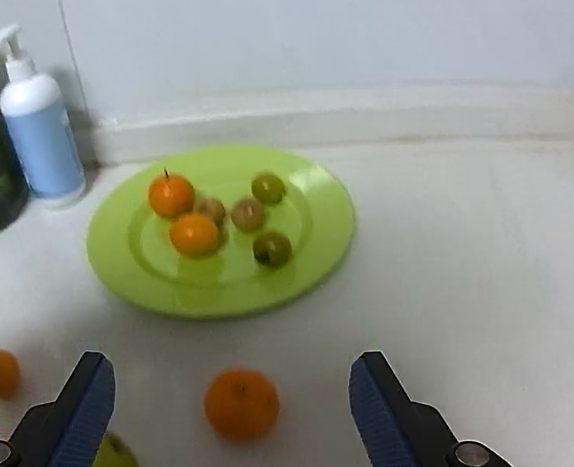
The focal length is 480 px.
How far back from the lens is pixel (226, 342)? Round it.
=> around 0.31m
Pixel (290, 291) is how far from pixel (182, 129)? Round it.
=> around 0.25m
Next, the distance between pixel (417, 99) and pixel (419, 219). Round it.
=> around 0.16m
